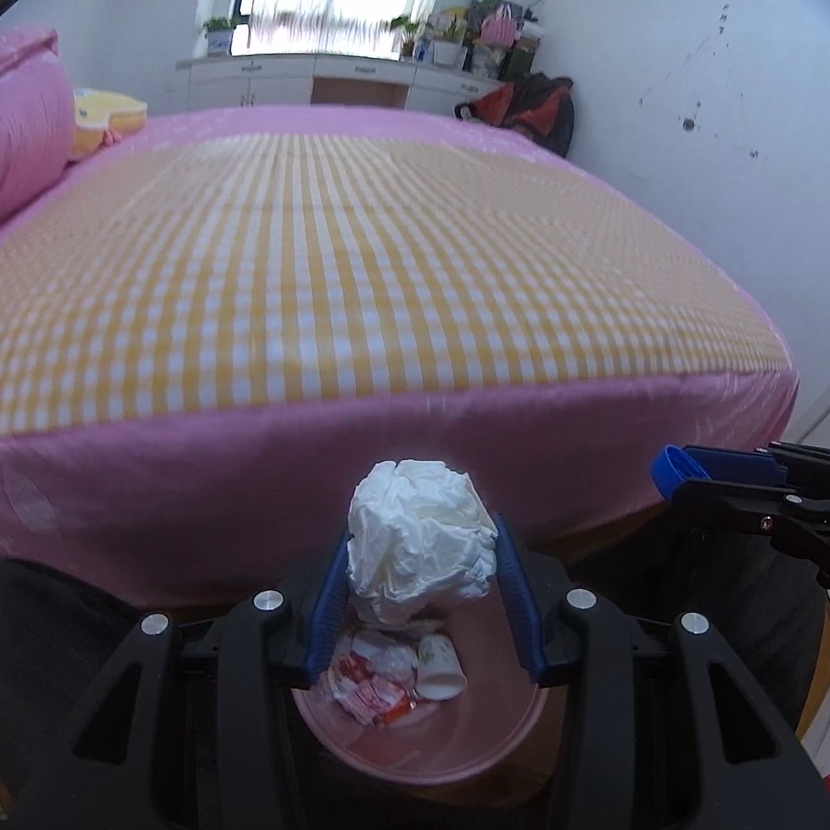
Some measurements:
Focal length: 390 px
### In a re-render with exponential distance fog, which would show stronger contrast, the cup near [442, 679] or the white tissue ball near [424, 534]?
the white tissue ball

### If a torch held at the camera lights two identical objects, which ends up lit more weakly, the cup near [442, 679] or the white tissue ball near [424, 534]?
the cup

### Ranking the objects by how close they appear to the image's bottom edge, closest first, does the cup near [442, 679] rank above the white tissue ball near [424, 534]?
yes

